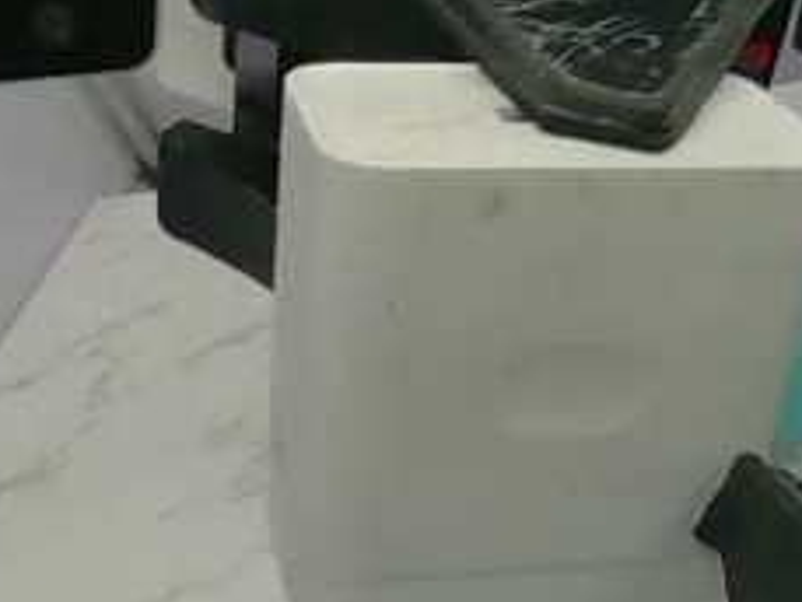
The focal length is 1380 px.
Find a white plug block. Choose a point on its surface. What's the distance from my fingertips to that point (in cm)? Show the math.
Where the fingertips would meet: pixel (330, 505), depth: about 14.9 cm
White plug block: pixel (544, 348), depth: about 13.8 cm
Ahead = object depth - fingertip depth = 13.8 - 14.9 = -1.1 cm
Right of the fingertips: about 2.2 cm
Down from the fingertips: about -1.7 cm
Total distance = sqrt(ahead^2 + right^2 + down^2) = sqrt((-1.1)^2 + 2.2^2 + (-1.7)^2) = 3.0 cm
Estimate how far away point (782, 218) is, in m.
0.136
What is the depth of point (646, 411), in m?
0.143
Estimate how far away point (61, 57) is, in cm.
26.6
